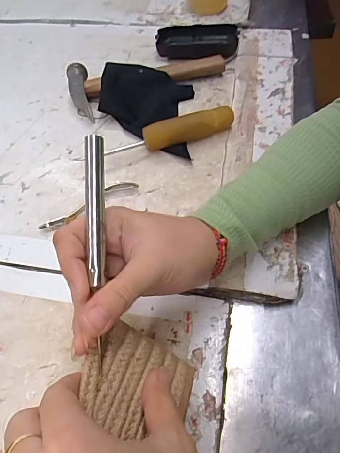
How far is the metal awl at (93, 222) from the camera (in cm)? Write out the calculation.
Endpoints: (93, 134), (96, 291)
Physical span ≈ 10.1 cm
Apparent span = √((96 − 93)² + (291 − 134)²) = 157 px
Focal length ≈ 350 px
Distance from the camera = focal length × physical span / apparent span = 350 × 10.1 / 157 = 22.5 cm
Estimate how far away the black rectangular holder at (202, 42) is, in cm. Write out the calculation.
Endpoints: (155, 43), (238, 41)
Physical span ≈ 11.9 cm
Apparent span = √((238 − 155)² + (43 − 41)²) = 83 px
Distance from the camera = focal length × physical span / apparent span = 350 × 11.9 / 83 = 50.2 cm
